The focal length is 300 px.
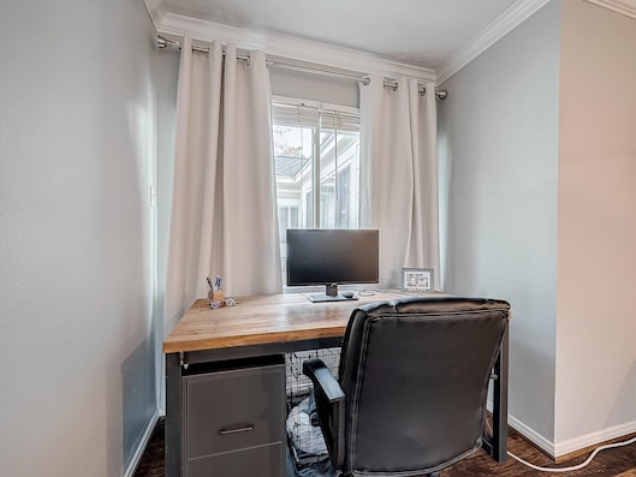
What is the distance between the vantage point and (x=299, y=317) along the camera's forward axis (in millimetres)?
1512

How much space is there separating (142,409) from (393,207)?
6.91 feet

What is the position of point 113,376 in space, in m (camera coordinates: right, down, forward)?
(-0.88, 0.60, 1.41)

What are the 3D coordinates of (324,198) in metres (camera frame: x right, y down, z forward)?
(0.06, -0.33, 2.49)

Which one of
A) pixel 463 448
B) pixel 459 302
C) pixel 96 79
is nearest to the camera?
pixel 459 302

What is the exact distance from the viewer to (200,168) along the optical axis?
6.93ft

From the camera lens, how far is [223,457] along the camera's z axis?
1.22 m

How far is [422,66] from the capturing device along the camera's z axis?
2487 mm

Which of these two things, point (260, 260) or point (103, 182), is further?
point (260, 260)

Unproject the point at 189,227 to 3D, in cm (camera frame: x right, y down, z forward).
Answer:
(-83, -7, 209)

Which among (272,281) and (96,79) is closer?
(96,79)

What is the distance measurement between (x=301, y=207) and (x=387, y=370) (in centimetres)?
181

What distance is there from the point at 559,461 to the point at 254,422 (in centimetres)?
166

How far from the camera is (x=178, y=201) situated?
2017mm

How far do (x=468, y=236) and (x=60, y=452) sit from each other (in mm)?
2414

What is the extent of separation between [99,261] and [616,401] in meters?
2.85

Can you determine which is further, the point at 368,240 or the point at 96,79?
the point at 368,240

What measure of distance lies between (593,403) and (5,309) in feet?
8.61

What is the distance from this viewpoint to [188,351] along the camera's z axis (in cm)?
118

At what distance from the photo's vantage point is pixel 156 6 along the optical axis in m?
1.94

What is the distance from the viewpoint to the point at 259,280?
2179 millimetres

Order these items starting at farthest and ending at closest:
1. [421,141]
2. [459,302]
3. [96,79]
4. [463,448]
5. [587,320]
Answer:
[421,141] > [587,320] > [96,79] > [463,448] > [459,302]

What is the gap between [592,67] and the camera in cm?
158
